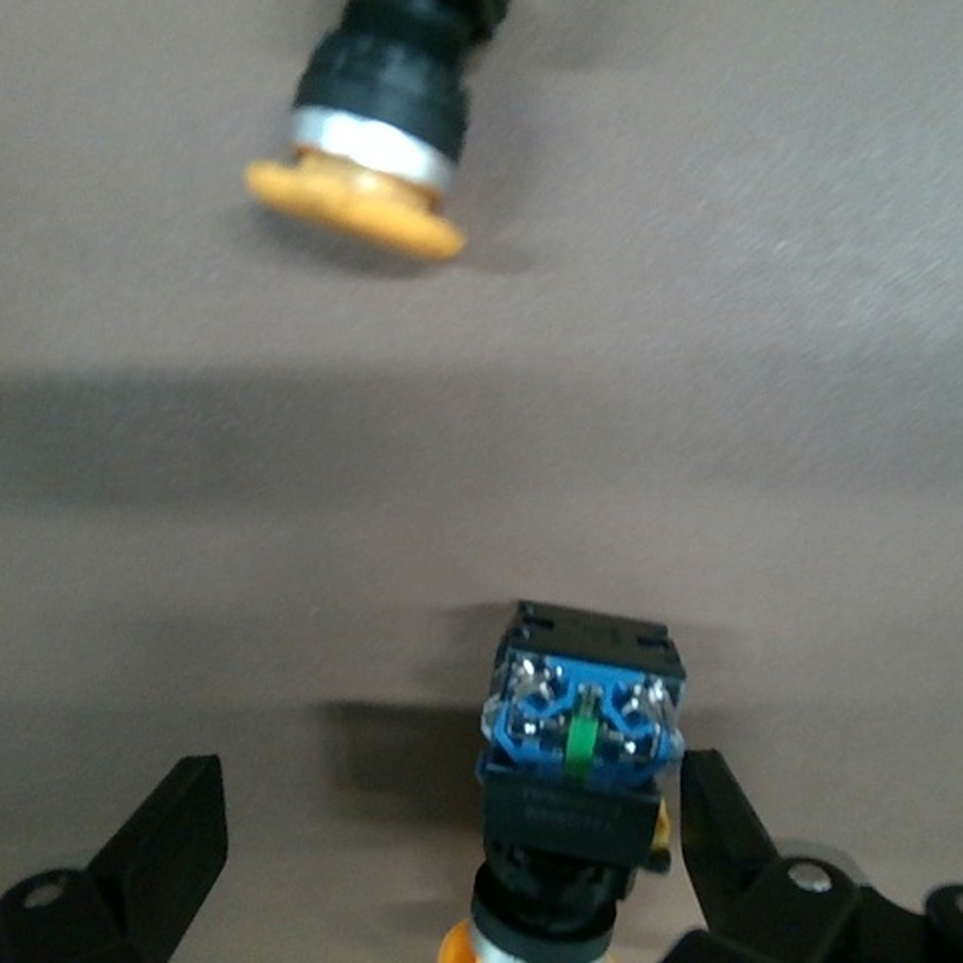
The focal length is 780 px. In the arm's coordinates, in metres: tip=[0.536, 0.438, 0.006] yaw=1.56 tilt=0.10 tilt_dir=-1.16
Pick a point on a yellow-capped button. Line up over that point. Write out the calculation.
Yellow-capped button: pixel (576, 775)
Spot straight below the gripper: (458, 749)
Error right in the picture: about 0.026 m
Error up in the picture: about 0.008 m, after correcting for the viewing angle (in raw pixels, the point is below the landing spot)
Picture right, in the arm's axes = (cos(yaw), sin(yaw)) = (cos(1.56), sin(1.56)) = (0.011, 1.000)
Picture up, in the arm's axes = (-sin(yaw), cos(yaw)) = (-1.000, 0.011)
Move = error right * picture right + error up * picture up = 0.026 * (0.011, 1.000) + 0.008 * (-1.000, 0.011) = (-0.008, 0.026) m
Target = tip + move = (0.536, 0.438) + (-0.008, 0.026) = (0.528, 0.464) m
Distance to move = sqrt((-0.008)^2 + 0.026^2) = 0.027 m
Already lined up (within 0.02 m)? 0.027 >= 0.02, so no
